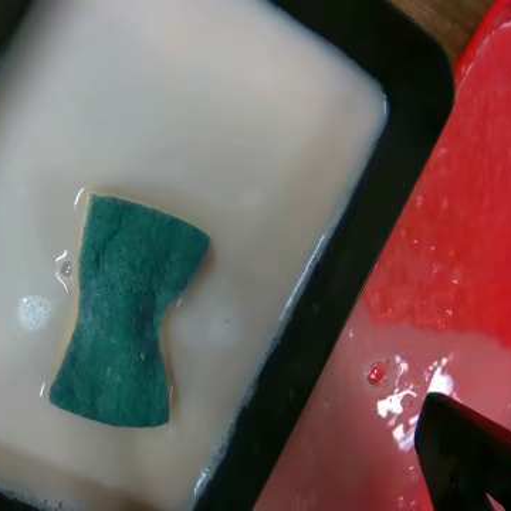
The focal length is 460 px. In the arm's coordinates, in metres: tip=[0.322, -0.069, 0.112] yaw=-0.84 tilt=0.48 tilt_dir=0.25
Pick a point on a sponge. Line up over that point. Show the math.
Sponge: at (128, 311)
Where the gripper would land: (130, 326)
Offset right in the image ≈ 0.000 m
Offset up in the image ≈ 0.007 m
Image right, in the arm's axes = (cos(yaw), sin(yaw)) = (cos(-0.84), sin(-0.84)) = (0.667, -0.745)
Image up, in the arm's axes = (-sin(yaw), cos(yaw)) = (0.745, 0.667)
Move = offset right * image right + offset up * image up = 0.000 * (0.667, -0.745) + 0.007 * (0.745, 0.667) = (0.005, 0.005) m
New position = tip + move = (0.322, -0.069) + (0.005, 0.005) = (0.327, -0.064) m
Distance to move = sqrt(0.005^2 + 0.005^2) = 0.007 m
Already lined up (within 0.02 m)? 0.007 < 0.02, so yes
